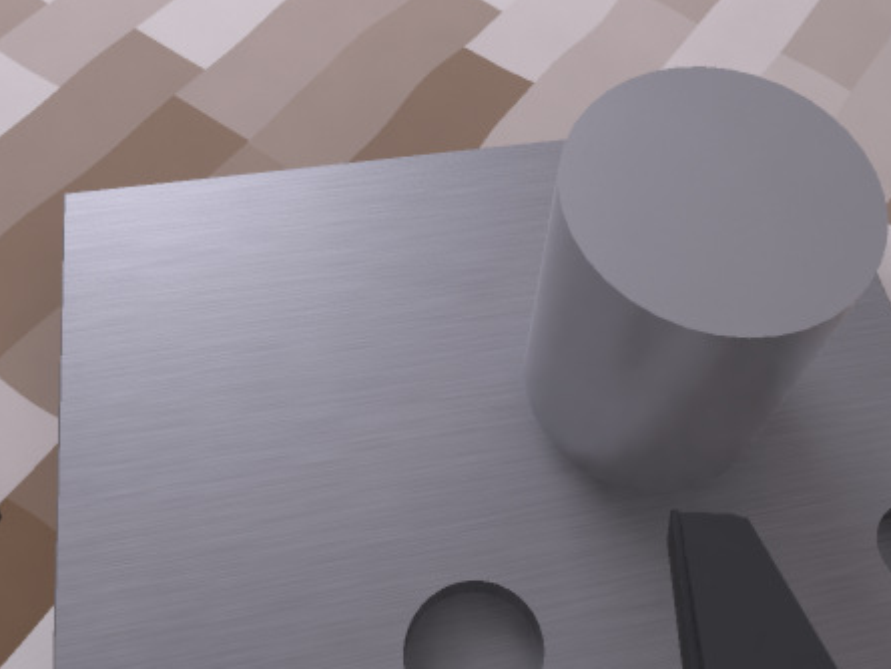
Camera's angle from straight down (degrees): 29 deg
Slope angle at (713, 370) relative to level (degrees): 90 deg
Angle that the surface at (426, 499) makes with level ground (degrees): 0 deg
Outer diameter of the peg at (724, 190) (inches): 2.0 inches
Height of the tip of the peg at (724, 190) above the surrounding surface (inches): 2.5 inches
